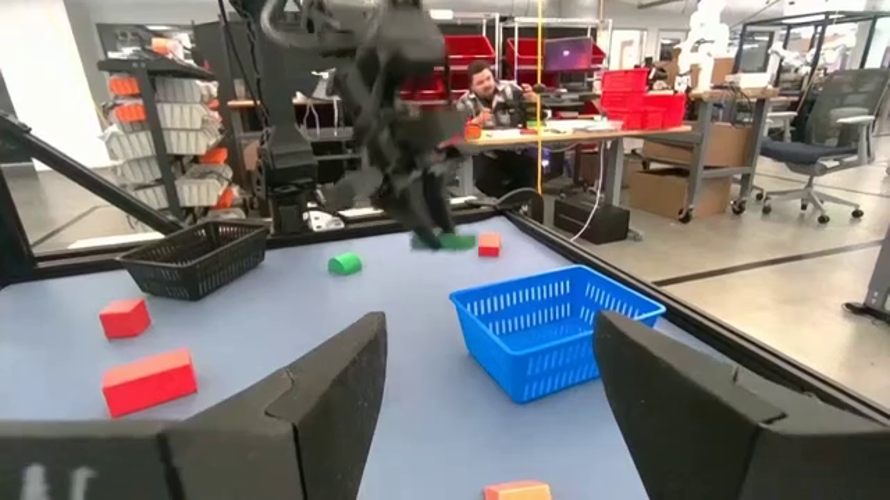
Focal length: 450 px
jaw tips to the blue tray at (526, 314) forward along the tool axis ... 29.0 cm
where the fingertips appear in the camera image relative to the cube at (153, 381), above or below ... above
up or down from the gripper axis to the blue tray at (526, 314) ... down
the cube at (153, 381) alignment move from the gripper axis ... 24.0 cm left, then 16.1 cm down
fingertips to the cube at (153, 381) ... 34.7 cm
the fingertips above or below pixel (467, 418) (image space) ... above
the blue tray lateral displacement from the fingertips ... 6.5 cm right
